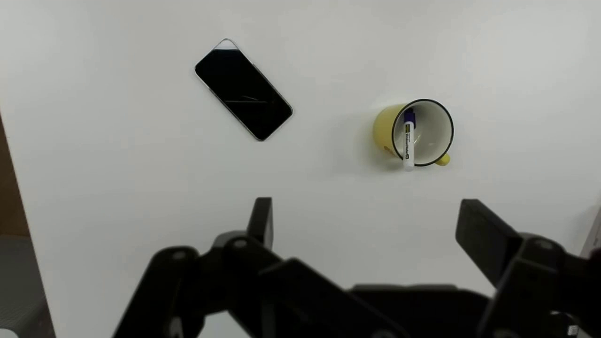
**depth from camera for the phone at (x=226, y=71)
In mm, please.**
514

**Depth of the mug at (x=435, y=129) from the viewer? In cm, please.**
52.9

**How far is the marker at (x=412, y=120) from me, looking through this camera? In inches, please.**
20.9

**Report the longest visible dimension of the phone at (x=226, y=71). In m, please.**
0.149

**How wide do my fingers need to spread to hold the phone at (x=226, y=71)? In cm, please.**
7.3

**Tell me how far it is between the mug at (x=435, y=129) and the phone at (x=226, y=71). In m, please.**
0.328

